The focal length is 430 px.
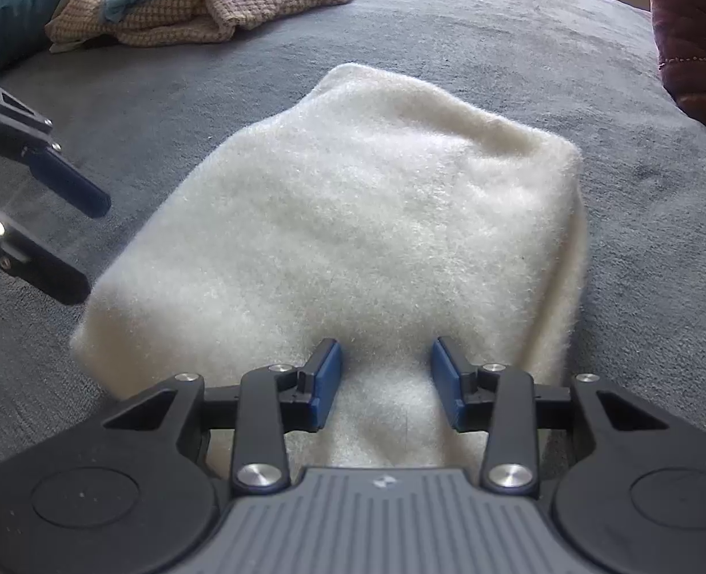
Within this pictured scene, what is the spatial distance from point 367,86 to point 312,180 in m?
0.094

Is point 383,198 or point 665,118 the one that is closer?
point 383,198

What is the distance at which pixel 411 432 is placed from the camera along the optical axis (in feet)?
0.445

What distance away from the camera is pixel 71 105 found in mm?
402

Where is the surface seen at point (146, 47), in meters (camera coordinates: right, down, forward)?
(-0.299, -0.329, 0.484)

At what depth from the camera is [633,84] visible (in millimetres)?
382

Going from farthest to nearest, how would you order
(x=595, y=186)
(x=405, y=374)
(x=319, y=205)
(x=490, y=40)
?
(x=490, y=40) → (x=595, y=186) → (x=319, y=205) → (x=405, y=374)

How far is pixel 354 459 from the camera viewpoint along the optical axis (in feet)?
0.454

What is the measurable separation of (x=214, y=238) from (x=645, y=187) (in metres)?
0.307

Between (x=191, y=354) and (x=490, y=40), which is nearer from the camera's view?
(x=191, y=354)

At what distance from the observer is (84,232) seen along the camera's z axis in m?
0.271

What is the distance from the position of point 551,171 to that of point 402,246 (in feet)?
0.290

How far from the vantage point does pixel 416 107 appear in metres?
0.231

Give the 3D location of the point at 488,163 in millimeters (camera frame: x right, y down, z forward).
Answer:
(67, -61, 198)

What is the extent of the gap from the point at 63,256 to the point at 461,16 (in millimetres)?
554

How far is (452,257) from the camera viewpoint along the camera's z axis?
0.159 metres

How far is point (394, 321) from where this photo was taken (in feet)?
0.488

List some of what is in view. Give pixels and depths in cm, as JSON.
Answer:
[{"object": "fleece", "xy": [366, 216], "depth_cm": 17.8}]
